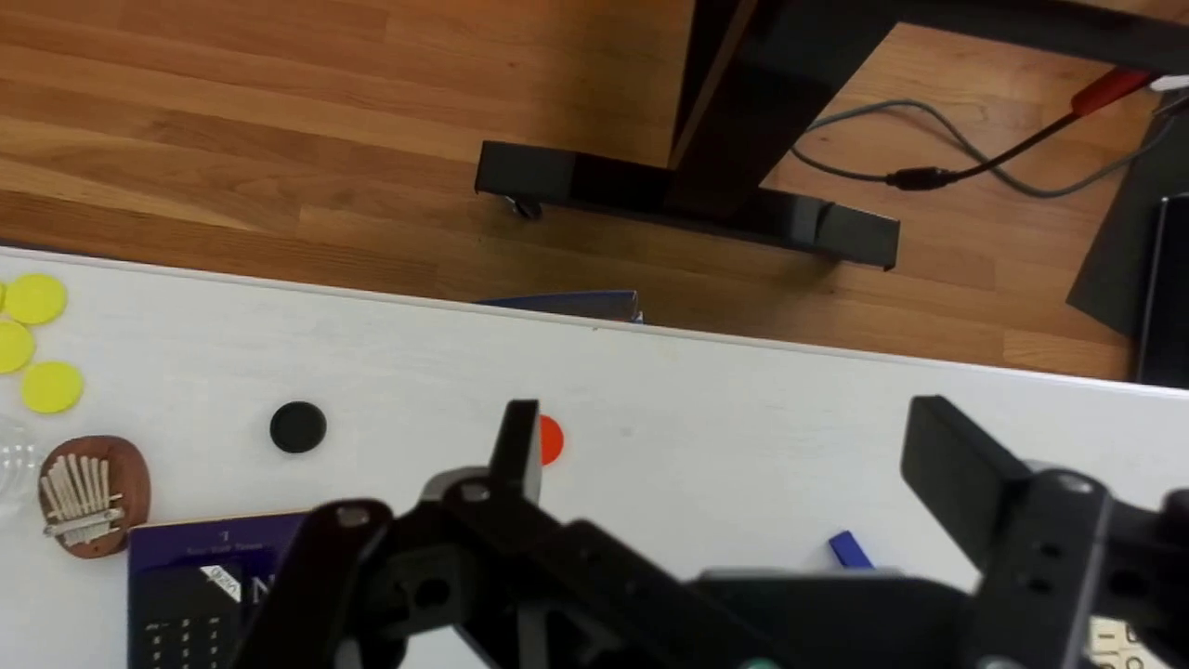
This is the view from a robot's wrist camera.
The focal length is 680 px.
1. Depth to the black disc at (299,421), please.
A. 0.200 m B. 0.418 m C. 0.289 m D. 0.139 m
B
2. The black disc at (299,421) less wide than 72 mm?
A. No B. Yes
B
